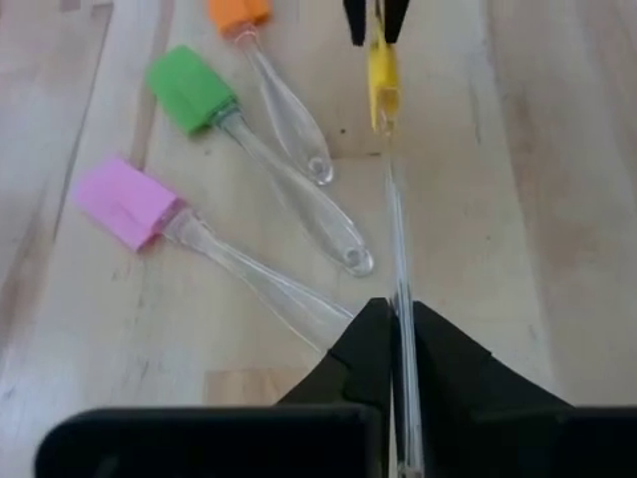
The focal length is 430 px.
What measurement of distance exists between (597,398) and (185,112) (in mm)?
221

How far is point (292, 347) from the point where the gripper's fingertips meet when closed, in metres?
0.073

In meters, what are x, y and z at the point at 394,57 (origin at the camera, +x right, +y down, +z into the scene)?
(0.026, -0.061, 0.143)

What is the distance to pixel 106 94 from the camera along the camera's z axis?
25.6cm

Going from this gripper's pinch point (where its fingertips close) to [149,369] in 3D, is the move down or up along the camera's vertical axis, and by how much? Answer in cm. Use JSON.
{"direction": "down", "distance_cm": 3.4}

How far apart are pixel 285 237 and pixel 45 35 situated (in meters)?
0.232

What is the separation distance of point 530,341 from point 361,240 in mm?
75

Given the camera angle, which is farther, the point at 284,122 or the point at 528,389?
the point at 284,122

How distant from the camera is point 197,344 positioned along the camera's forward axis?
181 millimetres

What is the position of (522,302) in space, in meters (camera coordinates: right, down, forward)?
(0.076, 0.024, 0.154)

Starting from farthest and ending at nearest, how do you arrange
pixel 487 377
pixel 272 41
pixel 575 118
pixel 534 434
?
pixel 272 41 → pixel 575 118 → pixel 487 377 → pixel 534 434

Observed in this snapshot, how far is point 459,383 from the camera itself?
63mm

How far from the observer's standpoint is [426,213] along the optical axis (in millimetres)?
177

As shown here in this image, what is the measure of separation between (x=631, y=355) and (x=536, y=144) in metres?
0.091

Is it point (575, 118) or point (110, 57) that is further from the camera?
point (110, 57)

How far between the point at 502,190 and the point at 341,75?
101 millimetres

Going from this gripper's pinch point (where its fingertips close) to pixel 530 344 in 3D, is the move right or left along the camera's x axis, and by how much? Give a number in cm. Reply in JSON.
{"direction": "right", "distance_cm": 5.6}

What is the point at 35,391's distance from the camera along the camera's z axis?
19.2 centimetres

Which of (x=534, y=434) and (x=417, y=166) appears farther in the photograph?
(x=417, y=166)

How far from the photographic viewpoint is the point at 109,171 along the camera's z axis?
0.225m

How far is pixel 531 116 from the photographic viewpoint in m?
0.182

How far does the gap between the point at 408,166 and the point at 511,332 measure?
0.082 m

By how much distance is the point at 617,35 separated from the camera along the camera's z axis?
0.187 m

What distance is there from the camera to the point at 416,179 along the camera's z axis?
18.4 cm

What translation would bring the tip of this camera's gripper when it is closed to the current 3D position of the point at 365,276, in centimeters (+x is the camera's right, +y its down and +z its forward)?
(-0.1, -0.5, 6.6)

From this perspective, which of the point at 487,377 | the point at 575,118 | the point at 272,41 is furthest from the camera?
the point at 272,41

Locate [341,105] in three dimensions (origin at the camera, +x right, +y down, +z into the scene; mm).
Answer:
(12, -65, 211)
